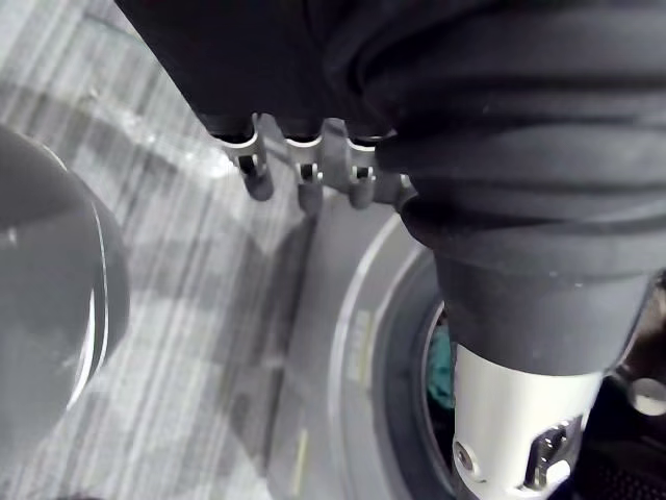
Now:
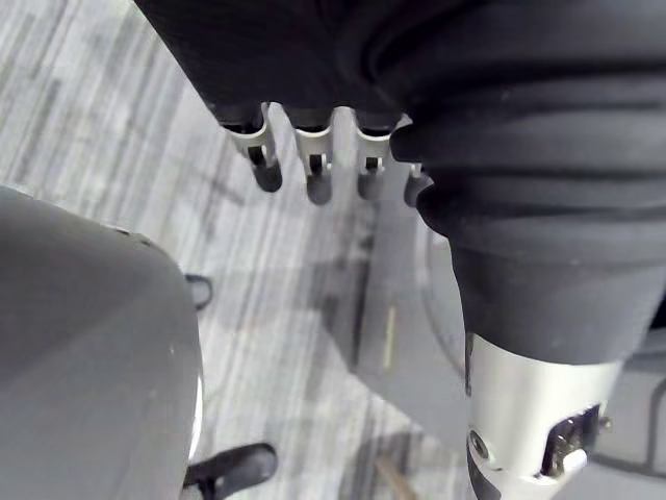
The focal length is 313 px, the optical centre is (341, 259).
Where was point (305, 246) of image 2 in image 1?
[215, 342]
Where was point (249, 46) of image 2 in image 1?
on the gripper
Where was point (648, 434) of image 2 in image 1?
out of view
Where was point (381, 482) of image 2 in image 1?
out of view
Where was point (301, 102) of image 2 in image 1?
on the gripper
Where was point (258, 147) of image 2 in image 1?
on the gripper
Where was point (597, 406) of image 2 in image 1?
on the gripper
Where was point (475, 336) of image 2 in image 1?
on the gripper
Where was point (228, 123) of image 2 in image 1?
on the gripper
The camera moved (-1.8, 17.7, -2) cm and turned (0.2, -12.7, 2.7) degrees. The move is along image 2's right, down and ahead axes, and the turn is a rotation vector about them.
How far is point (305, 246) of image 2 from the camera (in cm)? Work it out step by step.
In image 1: (215, 342)
Lens distortion: small
With the camera's turn undone = (215, 342) rotated by (-0.2, 12.7, -2.7) degrees = (294, 342)
Disparity in y = 342 − 246 = 96 px
Pixels from centre = 342 − 259 = 83 px
Depth = (focal length × move down − pixels from centre × move ahead) ÷ disparity = (313 × 17.7 − 83 × (-2)) ÷ 96 = (5540.1 − (-166)) ÷ 96 = 5706.1 ÷ 96 = 59.4 cm
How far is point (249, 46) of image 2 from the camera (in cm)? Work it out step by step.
In image 1: it moves with the camera, so can't triangulate
Depth by eye ≈ 7.2 cm
